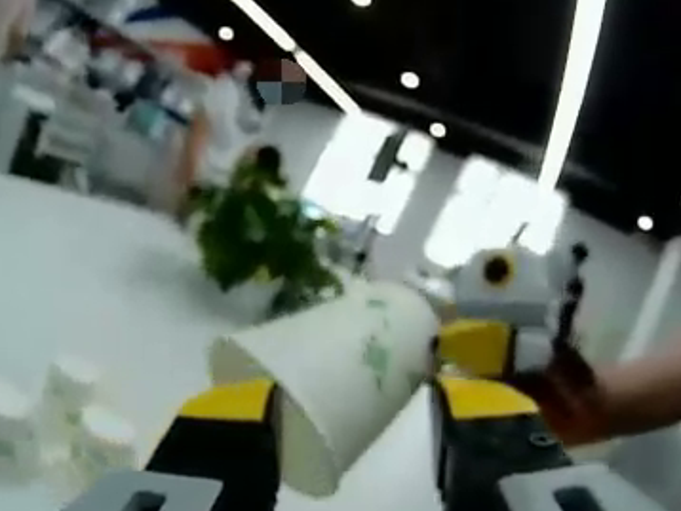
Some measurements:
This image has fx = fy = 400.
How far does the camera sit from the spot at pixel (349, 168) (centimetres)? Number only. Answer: 594
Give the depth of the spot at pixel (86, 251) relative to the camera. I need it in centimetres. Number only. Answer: 72
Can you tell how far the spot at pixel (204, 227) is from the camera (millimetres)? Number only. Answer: 842
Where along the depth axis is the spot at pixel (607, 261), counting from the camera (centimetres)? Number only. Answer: 448
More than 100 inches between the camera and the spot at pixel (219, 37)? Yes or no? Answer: Yes
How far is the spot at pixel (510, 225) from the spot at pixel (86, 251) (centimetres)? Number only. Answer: 516
